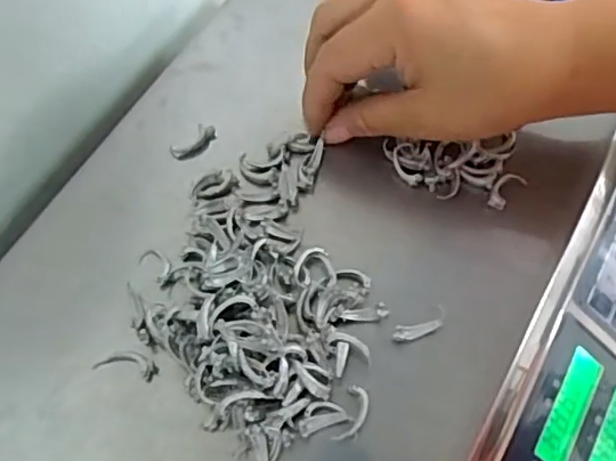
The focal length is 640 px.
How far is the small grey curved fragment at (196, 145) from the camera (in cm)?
31.6
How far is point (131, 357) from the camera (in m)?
0.265
